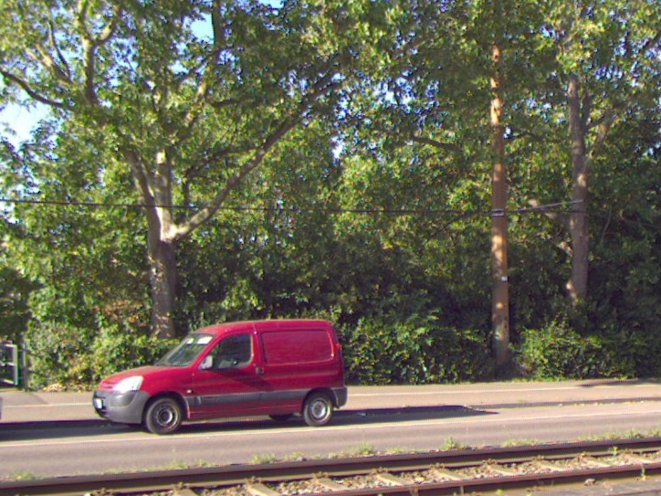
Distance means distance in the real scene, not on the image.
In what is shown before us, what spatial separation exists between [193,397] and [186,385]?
0.21 metres

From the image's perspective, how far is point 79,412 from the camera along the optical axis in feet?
50.2

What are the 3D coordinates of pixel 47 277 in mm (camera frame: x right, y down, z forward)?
(-6173, 643, 20090)

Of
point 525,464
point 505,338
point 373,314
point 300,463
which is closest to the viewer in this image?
point 300,463

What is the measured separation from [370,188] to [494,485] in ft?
73.0

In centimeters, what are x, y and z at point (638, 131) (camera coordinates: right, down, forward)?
(1117, -401, 3237)

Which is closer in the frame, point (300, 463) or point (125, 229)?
point (300, 463)

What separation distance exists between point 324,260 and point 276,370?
354 inches

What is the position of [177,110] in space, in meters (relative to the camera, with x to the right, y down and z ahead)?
(-3.70, -3.17, 22.42)

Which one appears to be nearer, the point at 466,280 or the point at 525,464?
the point at 525,464

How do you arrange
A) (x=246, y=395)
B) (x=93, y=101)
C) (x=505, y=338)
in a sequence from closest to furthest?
(x=246, y=395)
(x=93, y=101)
(x=505, y=338)

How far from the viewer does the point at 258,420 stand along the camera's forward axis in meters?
15.1

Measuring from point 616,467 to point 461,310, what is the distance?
17.3 meters

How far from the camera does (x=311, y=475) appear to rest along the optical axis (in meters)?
8.10

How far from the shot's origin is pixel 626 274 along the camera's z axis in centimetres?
2641

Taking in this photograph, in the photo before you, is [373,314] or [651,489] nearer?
[651,489]

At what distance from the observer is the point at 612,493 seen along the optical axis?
6843 millimetres

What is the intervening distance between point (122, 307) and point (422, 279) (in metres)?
9.23

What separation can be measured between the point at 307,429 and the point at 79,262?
27.6 feet

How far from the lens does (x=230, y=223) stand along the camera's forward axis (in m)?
27.2

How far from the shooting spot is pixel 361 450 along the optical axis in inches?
390

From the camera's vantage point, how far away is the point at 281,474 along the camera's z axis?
8.17 metres

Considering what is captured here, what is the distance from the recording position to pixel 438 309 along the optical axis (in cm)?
2540
